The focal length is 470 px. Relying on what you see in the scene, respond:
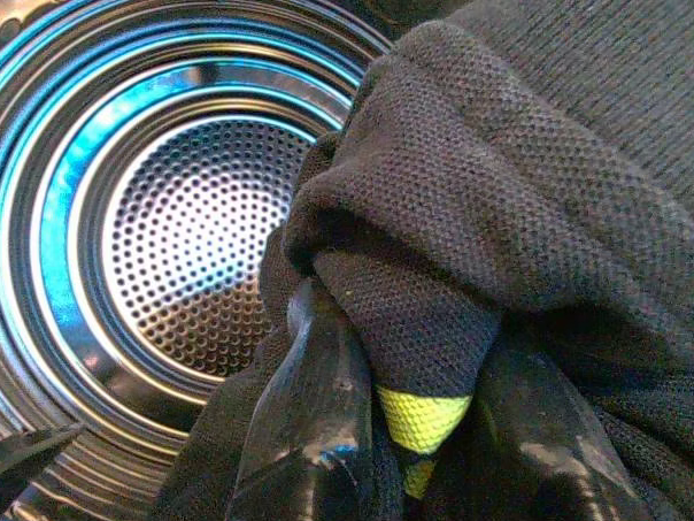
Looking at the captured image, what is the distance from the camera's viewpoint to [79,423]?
1.406 feet

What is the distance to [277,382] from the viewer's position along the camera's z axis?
63mm

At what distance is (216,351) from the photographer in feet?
1.744

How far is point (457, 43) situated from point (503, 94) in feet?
0.036

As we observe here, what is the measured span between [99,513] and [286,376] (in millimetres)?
449

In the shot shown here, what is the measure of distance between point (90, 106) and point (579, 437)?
52.6 cm

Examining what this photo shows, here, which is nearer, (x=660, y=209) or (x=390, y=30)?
(x=660, y=209)

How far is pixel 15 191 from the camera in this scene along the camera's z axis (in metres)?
0.440

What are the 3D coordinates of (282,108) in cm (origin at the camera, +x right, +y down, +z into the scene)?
(-7.7, -18.0, 54.9)

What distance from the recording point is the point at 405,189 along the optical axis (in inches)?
2.37

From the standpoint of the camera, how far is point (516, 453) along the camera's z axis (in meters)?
0.056

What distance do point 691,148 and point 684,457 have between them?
0.170 feet

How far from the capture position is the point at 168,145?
0.520m

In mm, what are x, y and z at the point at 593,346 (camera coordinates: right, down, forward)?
(38, 13, 70)

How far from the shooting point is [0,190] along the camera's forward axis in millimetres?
429

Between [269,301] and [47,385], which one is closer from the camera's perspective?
[269,301]

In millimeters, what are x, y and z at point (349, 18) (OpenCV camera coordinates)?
(3, -262, 497)

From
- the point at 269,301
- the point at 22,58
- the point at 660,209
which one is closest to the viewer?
the point at 660,209

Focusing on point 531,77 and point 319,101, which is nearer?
point 531,77

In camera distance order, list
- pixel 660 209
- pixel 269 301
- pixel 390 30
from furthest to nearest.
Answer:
pixel 390 30
pixel 269 301
pixel 660 209

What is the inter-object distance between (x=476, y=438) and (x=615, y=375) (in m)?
0.029

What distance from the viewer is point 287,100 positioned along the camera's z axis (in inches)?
21.49

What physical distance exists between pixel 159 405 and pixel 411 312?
495 mm
